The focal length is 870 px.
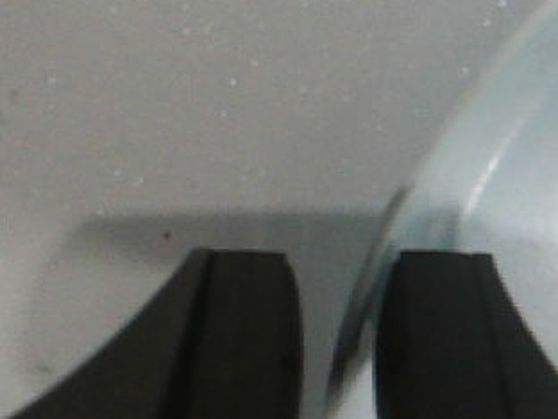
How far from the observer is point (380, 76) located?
4.79 inches

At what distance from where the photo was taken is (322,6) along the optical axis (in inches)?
4.68

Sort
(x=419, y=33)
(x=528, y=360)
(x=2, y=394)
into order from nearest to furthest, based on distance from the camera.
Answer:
(x=528, y=360)
(x=419, y=33)
(x=2, y=394)

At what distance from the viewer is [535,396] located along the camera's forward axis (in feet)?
0.28

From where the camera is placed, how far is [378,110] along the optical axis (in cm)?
12.3

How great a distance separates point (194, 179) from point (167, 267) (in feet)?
0.05

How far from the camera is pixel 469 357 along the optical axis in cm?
9.3

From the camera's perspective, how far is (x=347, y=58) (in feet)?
0.40

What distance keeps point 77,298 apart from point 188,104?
0.04 meters

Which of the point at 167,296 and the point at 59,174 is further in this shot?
the point at 59,174

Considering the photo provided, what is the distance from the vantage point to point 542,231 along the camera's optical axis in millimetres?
129

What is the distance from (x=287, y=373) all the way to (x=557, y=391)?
0.089 ft

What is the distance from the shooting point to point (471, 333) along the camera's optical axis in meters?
0.10

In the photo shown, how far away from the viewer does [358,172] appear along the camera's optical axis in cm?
12.7

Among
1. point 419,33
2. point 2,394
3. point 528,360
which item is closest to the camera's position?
point 528,360

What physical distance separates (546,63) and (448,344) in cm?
4.7

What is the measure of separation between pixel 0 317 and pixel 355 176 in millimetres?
59

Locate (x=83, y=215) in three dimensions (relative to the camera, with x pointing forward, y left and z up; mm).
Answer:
(134, 29, -1)

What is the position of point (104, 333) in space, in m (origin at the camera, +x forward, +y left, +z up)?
(0.140, 0.026, -0.019)

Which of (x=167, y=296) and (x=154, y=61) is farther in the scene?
(x=154, y=61)

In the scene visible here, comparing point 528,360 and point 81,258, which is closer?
point 528,360

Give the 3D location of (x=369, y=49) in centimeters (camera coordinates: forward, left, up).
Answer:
(12.0, -1.3, 2.2)

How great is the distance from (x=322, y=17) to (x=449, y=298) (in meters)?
0.04
